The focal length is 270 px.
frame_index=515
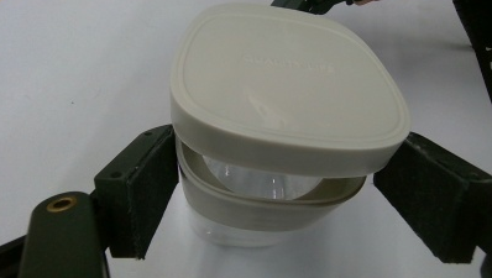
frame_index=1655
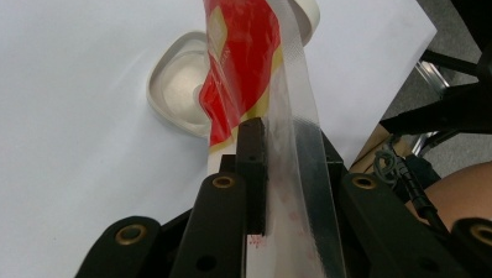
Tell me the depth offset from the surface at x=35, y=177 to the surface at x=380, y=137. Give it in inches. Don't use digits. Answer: eight inches
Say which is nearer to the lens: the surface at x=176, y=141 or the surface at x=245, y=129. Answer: the surface at x=245, y=129
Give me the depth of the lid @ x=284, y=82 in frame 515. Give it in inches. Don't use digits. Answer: three inches
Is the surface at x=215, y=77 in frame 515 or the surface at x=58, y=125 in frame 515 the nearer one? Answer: the surface at x=215, y=77 in frame 515
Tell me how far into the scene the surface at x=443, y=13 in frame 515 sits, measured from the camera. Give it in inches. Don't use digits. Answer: fourteen inches
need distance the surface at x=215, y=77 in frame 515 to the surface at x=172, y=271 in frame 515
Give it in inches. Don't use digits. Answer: five inches
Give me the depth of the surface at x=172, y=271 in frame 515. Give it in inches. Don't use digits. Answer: six inches
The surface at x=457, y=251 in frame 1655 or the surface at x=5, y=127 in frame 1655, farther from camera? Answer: the surface at x=5, y=127 in frame 1655
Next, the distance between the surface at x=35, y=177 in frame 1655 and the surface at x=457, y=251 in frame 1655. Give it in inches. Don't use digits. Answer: thirteen inches
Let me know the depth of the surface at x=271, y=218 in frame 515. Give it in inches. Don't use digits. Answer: four inches
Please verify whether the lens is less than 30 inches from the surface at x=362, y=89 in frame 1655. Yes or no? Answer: yes
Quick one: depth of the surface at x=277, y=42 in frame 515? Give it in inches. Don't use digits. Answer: three inches
